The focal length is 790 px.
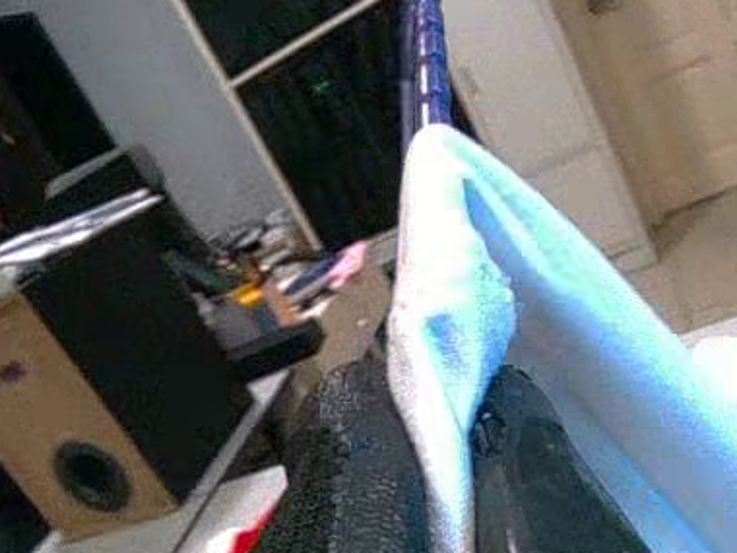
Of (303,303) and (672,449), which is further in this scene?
(303,303)

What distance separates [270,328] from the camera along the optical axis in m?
1.34

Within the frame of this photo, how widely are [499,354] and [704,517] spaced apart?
0.127 ft

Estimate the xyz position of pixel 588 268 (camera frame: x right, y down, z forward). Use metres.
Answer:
(0.029, -0.001, 0.103)

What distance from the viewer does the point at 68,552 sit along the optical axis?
1015mm

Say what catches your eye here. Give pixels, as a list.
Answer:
- blue hanger [425, 4]

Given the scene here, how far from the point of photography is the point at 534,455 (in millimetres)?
68

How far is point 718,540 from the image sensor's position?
9.6 centimetres

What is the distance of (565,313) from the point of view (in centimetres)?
9.9

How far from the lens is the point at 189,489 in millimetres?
989

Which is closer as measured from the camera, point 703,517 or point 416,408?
point 416,408

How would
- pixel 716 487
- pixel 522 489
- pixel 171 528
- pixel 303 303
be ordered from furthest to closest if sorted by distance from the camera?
1. pixel 303 303
2. pixel 171 528
3. pixel 716 487
4. pixel 522 489

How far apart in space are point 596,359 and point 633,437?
0.01 metres

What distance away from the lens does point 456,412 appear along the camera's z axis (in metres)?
0.07

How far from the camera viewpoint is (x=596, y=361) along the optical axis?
0.10 meters

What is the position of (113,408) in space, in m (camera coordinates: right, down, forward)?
(-0.308, 0.160, 0.933)

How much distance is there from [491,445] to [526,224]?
3.8 centimetres
